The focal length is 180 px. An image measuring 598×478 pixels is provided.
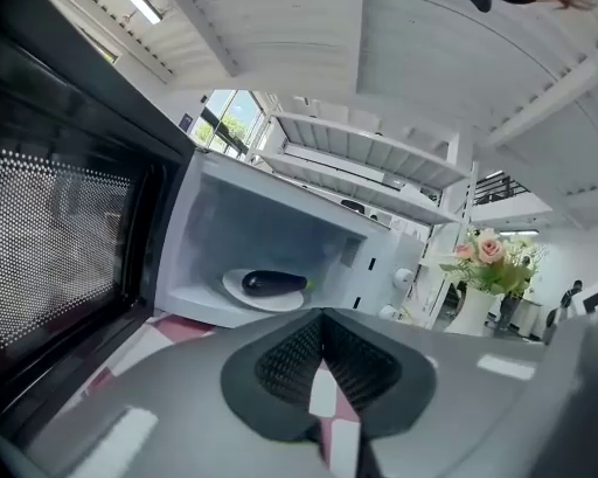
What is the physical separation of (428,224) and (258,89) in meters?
2.946

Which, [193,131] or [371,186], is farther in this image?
[193,131]

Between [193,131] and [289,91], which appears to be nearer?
[289,91]

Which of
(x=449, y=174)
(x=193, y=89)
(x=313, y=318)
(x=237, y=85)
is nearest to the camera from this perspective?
(x=313, y=318)

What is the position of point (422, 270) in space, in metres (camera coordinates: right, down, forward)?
(1.294, 0.364, 1.596)

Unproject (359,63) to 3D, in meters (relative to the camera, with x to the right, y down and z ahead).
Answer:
(0.572, -1.854, 1.271)

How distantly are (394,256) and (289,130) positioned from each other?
6.156ft

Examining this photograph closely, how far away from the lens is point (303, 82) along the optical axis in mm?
1888

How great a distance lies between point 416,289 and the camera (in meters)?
1.588

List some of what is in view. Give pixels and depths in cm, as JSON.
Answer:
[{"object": "dark eggplant", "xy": [275, 281], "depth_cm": 31.1}, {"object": "plate", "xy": [262, 304], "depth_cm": 27.4}]

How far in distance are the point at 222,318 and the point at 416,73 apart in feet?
8.197

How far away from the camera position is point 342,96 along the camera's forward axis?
1800mm

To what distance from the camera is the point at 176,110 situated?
288.7 centimetres

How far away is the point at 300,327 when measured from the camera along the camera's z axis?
0.086 m

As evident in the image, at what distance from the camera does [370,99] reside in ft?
5.611

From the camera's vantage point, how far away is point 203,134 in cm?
379.5

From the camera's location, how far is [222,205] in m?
0.444

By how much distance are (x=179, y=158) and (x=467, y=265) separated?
41.8cm
